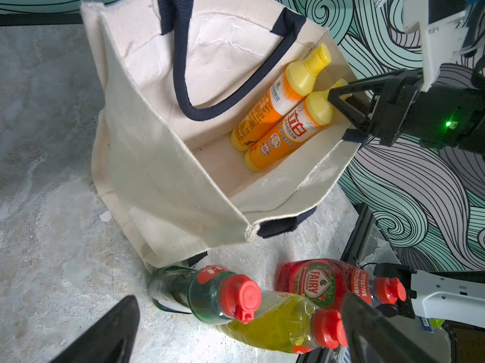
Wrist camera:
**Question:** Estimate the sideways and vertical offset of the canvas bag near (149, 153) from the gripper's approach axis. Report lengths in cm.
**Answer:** To center the canvas bag near (149, 153) on the tool axis, the gripper moves 6.3 cm to the left and 4.3 cm up.

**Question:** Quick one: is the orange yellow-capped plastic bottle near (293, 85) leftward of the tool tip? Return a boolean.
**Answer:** False

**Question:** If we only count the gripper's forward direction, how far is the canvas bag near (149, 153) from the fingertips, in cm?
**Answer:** It's 7.4 cm.

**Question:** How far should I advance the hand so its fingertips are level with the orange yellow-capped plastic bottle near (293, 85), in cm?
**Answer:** Estimated 29.5 cm.

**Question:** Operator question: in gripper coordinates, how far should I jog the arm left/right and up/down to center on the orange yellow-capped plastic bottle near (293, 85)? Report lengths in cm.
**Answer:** To line the gripper up with the orange yellow-capped plastic bottle near (293, 85) in its own frame, it should move 8.5 cm to the right and 7.5 cm up.

